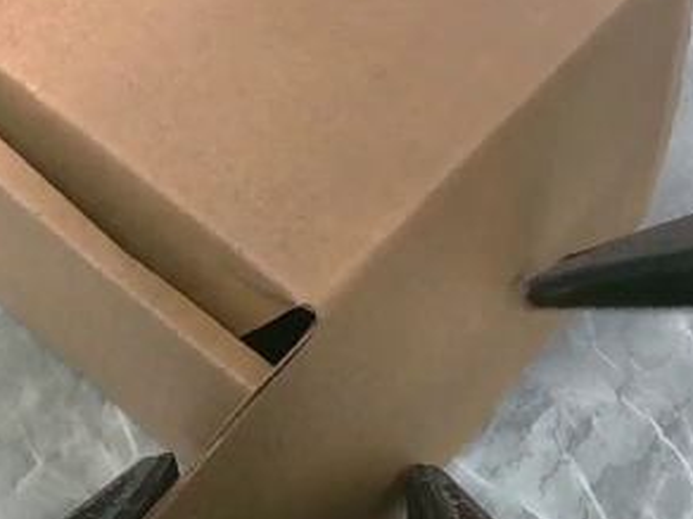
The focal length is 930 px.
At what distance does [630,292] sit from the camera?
0.412 feet

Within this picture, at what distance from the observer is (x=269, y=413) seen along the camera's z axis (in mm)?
110

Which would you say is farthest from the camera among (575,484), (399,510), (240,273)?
(575,484)

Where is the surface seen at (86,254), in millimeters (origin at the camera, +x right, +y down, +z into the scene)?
(-32, 0, 115)

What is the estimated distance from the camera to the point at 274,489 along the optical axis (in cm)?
11.8

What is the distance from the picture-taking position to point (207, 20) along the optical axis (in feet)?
0.415

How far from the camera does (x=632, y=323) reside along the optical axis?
0.211m

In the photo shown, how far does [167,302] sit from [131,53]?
0.032 meters

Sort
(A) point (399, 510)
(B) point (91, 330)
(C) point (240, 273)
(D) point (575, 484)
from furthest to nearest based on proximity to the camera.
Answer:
(D) point (575, 484), (A) point (399, 510), (B) point (91, 330), (C) point (240, 273)

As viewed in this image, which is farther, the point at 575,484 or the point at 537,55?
the point at 575,484

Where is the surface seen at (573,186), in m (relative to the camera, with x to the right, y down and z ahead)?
(0.038, -0.012, 0.157)

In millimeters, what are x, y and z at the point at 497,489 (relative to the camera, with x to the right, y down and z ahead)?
(30, 46, 183)

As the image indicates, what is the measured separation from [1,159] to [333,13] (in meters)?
0.049

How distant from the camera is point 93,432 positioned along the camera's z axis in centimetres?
16.6

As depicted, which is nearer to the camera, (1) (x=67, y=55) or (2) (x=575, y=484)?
(1) (x=67, y=55)

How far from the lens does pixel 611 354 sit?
206 millimetres

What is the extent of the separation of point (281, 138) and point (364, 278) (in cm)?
2.1

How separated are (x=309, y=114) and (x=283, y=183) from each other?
0.038 feet

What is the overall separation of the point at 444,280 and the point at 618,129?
0.175 feet

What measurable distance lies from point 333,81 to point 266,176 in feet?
0.061

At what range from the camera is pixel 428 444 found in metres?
0.155

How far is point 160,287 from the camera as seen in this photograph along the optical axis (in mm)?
115

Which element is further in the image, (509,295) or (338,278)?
(509,295)
